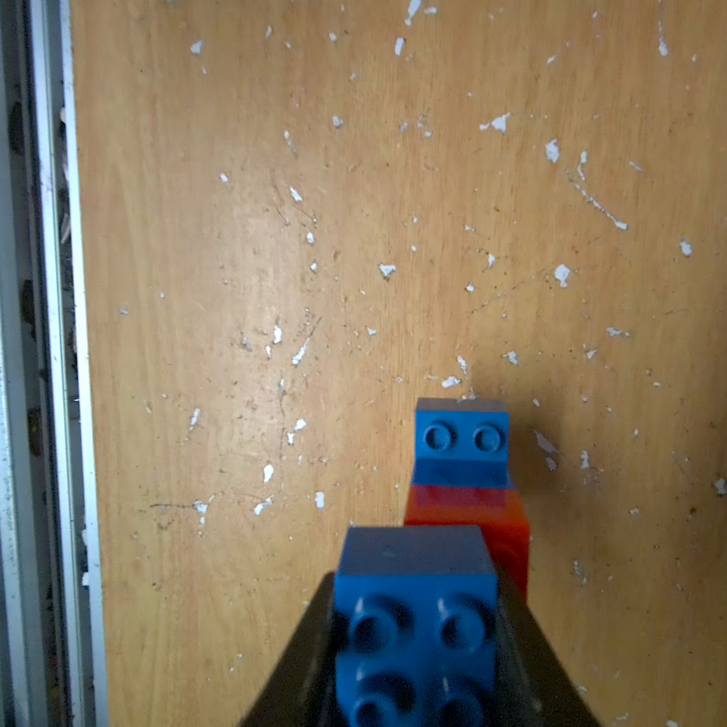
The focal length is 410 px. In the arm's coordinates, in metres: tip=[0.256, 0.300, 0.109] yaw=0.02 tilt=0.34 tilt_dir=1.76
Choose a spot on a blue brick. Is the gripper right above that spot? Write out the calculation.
Blue brick: pixel (416, 581)
Where the gripper would land: (404, 592)
Error right in the image ≈ 0.002 m
Error up in the image ≈ 0.015 m
Image right, in the arm's axes = (cos(yaw), sin(yaw)) = (cos(0.02), sin(0.02)) = (1.000, 0.020)
Image up, in the arm's axes = (-sin(yaw), cos(yaw)) = (-0.020, 1.000)
Move = error right × image right + error up × image up = 0.002 × (1.000, 0.020) + 0.015 × (-0.020, 1.000) = (0.002, 0.015) m
Goal = tip + move = (0.256, 0.300) + (0.002, 0.015) = (0.258, 0.315) m
Distance to move = √(0.002² + 0.015²) = 0.015 m
Lined up (within 0.02 m)? 0.015 < 0.02, so yes
